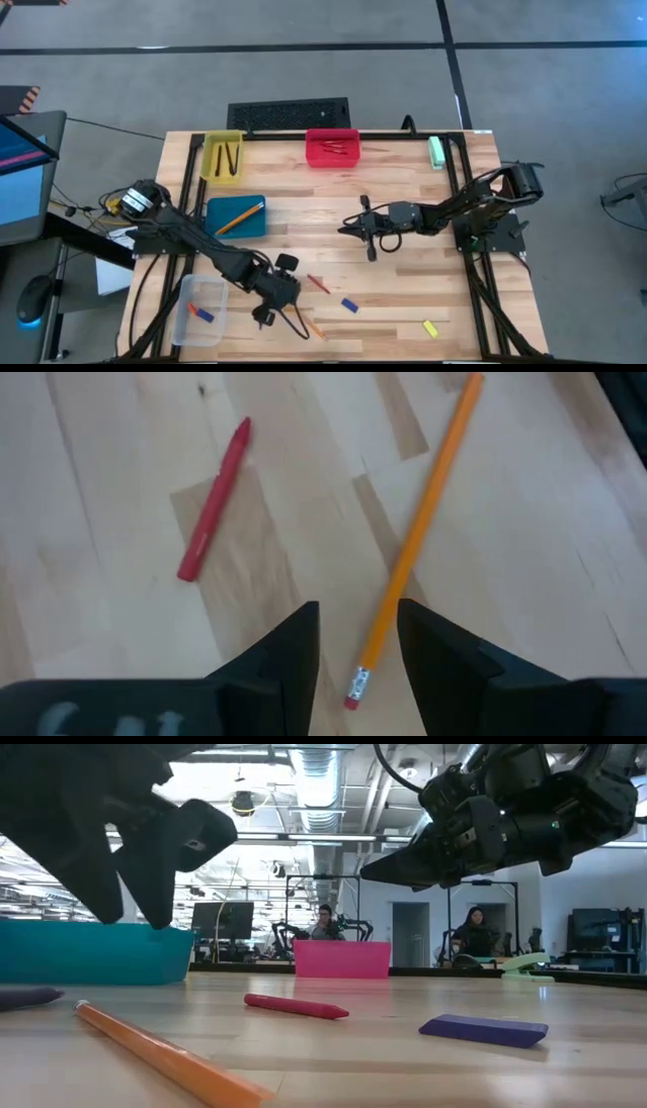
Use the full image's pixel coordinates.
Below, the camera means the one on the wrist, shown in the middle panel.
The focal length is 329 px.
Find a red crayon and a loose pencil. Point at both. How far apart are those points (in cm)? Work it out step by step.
Red crayon: pixel (213, 501), depth ≈ 15.6 cm
Loose pencil: pixel (417, 544), depth ≈ 15.1 cm
Gap in the image plane ≈ 9.8 cm
Depth gap = 15.6 − 15.1 = 0.5 cm
Total distance = √(gap in the image plane² + depth gap²) = √(9.8² + 0.5²) = 9.8 cm
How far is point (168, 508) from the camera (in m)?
0.161
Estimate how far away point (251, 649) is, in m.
0.071
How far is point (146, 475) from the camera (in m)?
0.164
